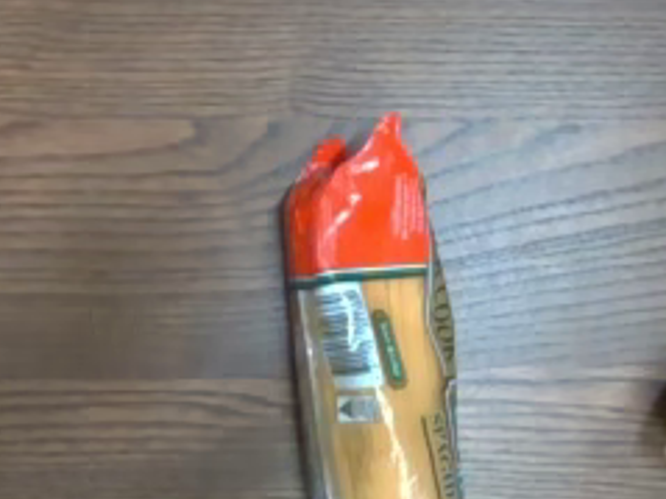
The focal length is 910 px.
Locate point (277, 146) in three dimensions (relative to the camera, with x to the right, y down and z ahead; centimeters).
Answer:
(-2.6, -4.9, 43.5)

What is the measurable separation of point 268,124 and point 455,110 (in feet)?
0.297

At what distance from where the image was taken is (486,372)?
430 millimetres

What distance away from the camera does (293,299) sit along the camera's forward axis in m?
0.397

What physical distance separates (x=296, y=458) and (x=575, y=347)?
143 millimetres

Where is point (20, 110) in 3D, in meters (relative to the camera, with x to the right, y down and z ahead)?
(-0.147, -0.066, 0.432)

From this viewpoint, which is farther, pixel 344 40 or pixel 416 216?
pixel 344 40

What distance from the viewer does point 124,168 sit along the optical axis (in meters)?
0.432

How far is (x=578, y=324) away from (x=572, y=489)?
0.078 meters

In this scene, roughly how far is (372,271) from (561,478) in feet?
0.479

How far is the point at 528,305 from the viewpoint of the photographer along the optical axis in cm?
43.3

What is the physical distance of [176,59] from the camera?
0.437m

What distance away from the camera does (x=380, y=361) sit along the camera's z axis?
1.221 feet

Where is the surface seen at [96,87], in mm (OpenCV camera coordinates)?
(-112, -77, 434)

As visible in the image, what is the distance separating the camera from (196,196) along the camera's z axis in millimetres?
432

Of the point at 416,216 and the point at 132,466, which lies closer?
the point at 416,216

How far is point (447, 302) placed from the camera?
41.9cm

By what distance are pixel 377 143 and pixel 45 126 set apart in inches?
6.46

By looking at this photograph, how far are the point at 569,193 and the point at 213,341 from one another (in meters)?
0.185

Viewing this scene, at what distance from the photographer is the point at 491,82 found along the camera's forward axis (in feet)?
1.447

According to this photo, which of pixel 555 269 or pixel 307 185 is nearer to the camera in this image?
pixel 307 185
